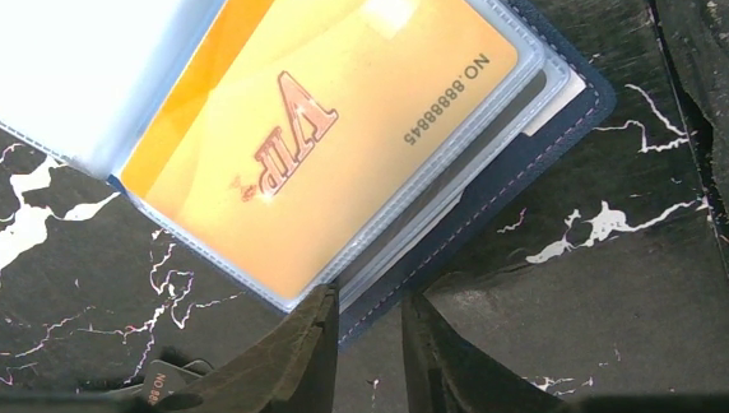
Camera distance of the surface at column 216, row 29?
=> Its depth is about 0.119 m.
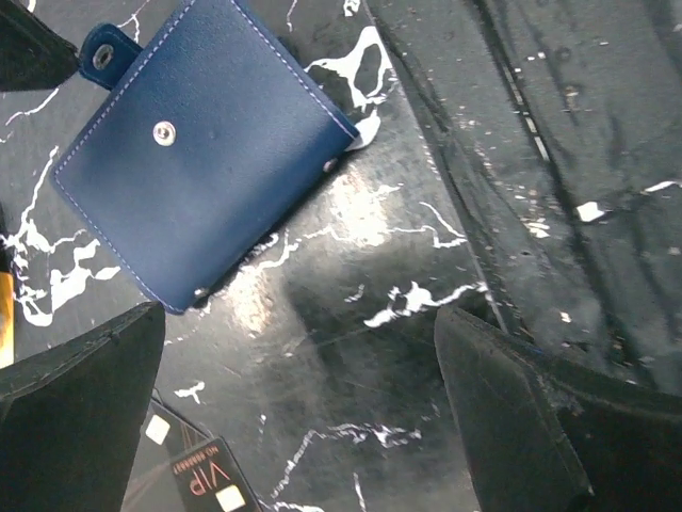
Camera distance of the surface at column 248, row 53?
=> Its depth is about 0.156 m.
